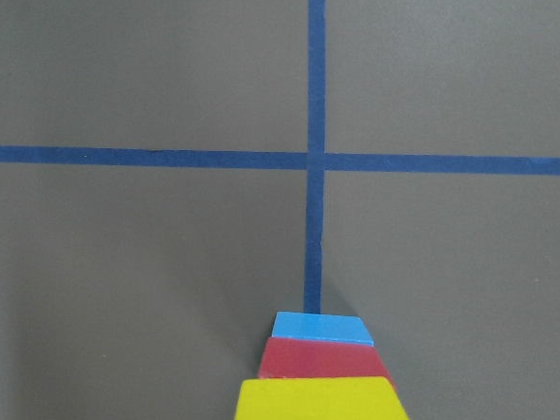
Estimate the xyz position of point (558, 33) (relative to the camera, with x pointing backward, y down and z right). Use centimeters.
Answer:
(-24.9, -10.1, 15.9)

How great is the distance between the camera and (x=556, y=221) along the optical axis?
9.81 inches

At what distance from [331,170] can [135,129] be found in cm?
11.8

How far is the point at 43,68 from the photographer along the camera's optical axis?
26.5cm

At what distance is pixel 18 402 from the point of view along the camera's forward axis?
0.876 ft

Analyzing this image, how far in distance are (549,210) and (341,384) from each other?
0.595ft

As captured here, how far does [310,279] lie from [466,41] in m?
0.164

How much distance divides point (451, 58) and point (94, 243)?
23.5 cm

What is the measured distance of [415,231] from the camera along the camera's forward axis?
0.831 feet

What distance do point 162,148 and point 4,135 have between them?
0.097m

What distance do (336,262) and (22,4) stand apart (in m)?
0.243

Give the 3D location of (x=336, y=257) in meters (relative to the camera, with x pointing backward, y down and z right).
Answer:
(-0.256, 0.028, 0.033)

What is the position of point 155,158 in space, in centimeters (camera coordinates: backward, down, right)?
(-26.2, -3.1, -7.4)

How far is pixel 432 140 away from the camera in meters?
0.253

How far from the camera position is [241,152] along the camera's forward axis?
0.849 feet

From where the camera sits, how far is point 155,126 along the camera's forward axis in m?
0.262

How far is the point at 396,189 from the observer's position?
0.833 feet

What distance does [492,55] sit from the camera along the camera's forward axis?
25.1 cm
